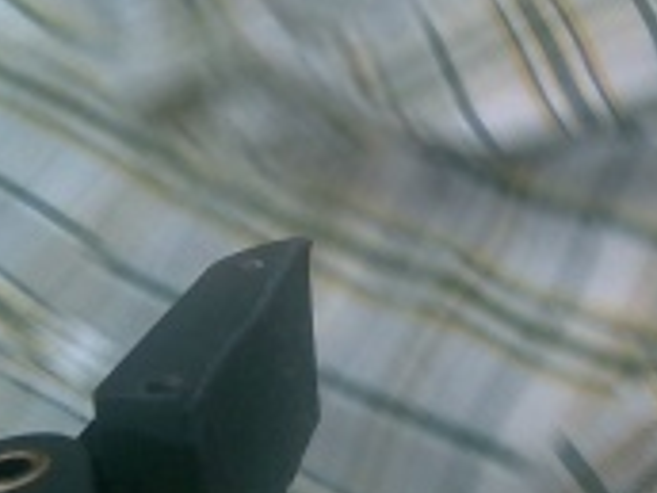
Query: What depth does the camera see the blurred shirt seen at (x=460, y=166) at? [mm]
Result: I'd say 150 mm.
Query: The spot at (x=574, y=471) — depth? [mm]
Result: 119 mm, roughly.
Query: Can you estimate how far the spot at (x=563, y=273) is from the blurred shirt seen at (x=460, y=166)? [mm]
Result: Around 28 mm.
Query: What's the camera's distance to the spot at (x=269, y=410)? [mm]
Result: That's 84 mm.
Query: Between the spot at (x=517, y=116) and the spot at (x=192, y=135), what's closest to the camera?
Result: The spot at (x=517, y=116) sits closer.
Query: Of the two, the spot at (x=563, y=273) and the spot at (x=234, y=63), which is closest to the camera?
Result: The spot at (x=563, y=273).
Query: Estimate the distance that separates the spot at (x=234, y=63) and the spot at (x=192, y=135). [mm]
Result: My estimate is 18 mm.
Query: Distance of the spot at (x=513, y=265) from the lens? [mm]
Result: It's roughly 141 mm from the lens.
